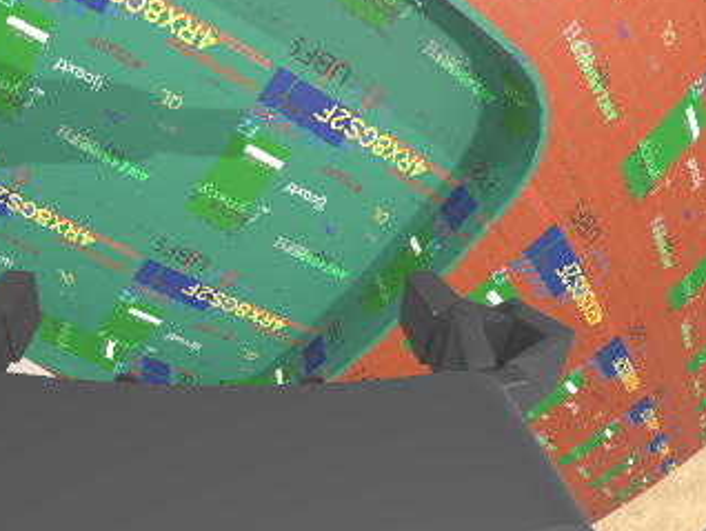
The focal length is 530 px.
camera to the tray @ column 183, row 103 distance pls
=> Roughly 8.9 in.
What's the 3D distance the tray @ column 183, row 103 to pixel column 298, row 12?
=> 2.7 in or so.
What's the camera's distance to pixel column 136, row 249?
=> Around 10.8 in.
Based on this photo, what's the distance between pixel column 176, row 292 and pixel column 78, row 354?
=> I'd say 3.0 in.
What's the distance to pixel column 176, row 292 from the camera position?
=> Close to 11.8 in.
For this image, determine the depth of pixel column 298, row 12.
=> Somewhere near 8.4 in.
